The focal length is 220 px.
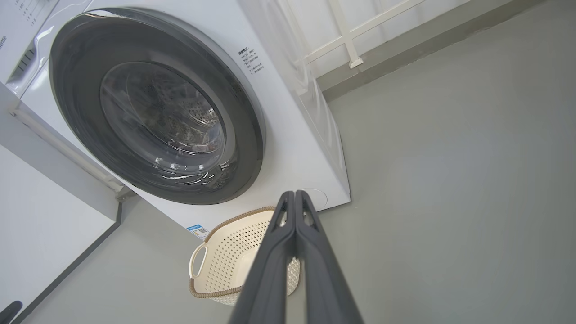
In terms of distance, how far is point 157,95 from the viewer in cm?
51.2

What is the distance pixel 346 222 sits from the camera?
61.2 centimetres

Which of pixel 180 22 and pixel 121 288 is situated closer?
pixel 180 22

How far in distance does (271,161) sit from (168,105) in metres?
0.285

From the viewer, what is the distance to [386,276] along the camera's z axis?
463mm

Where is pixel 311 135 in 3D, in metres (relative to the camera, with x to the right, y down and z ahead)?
(0.057, -0.055, 0.493)

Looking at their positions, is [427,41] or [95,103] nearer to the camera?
[95,103]

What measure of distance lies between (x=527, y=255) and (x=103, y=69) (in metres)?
0.856

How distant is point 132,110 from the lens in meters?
0.542

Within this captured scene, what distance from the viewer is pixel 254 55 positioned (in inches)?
15.52

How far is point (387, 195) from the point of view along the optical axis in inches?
23.74

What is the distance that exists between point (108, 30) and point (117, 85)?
0.161 m

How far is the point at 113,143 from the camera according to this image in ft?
1.813

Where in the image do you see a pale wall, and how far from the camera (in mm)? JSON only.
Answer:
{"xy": [36, 233], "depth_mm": 1204}

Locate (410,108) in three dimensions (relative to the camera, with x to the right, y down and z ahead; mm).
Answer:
(464, -193, 817)

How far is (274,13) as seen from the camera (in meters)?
0.539

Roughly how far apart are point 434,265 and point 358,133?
0.544 m

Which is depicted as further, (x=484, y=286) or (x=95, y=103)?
(x=95, y=103)
